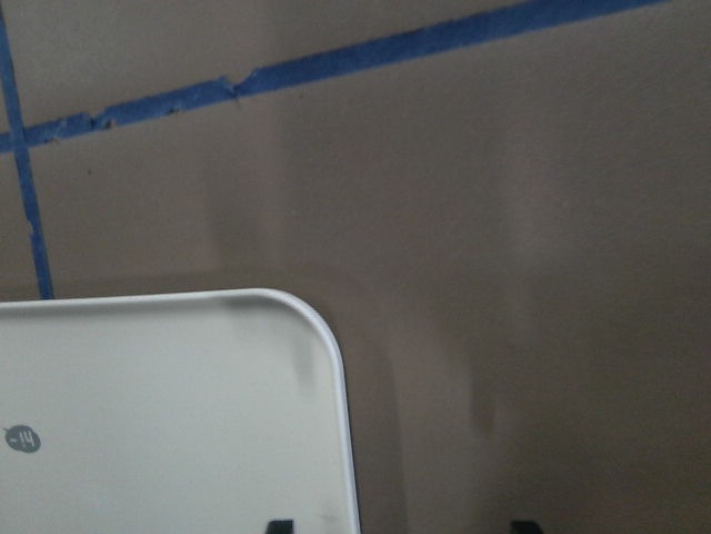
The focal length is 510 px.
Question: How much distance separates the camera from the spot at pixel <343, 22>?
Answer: ~19.7 centimetres

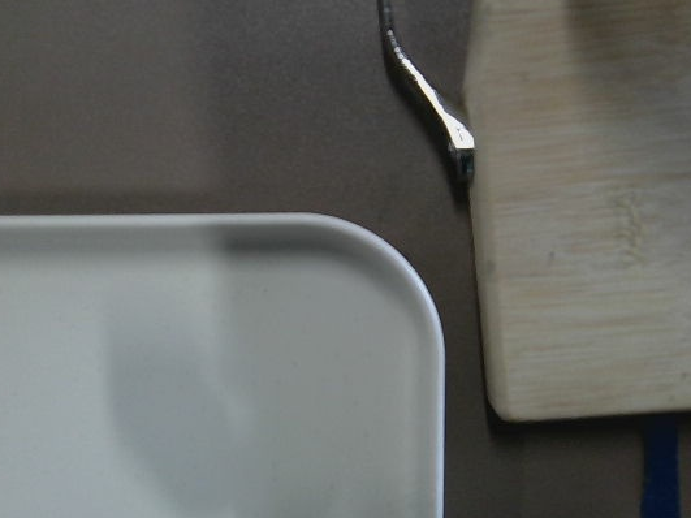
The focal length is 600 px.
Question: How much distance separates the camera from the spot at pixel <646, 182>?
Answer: ~13.5 centimetres

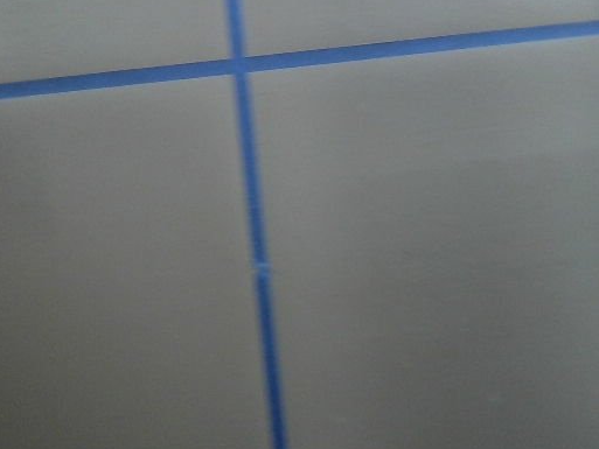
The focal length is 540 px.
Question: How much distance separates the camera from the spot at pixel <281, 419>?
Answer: ~37.1 centimetres

